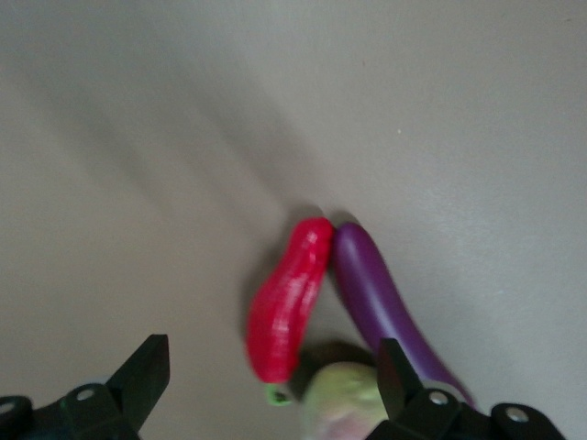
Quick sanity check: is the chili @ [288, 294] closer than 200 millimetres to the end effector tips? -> yes
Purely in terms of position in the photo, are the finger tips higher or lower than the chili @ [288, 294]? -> lower
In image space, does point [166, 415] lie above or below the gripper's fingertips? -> below
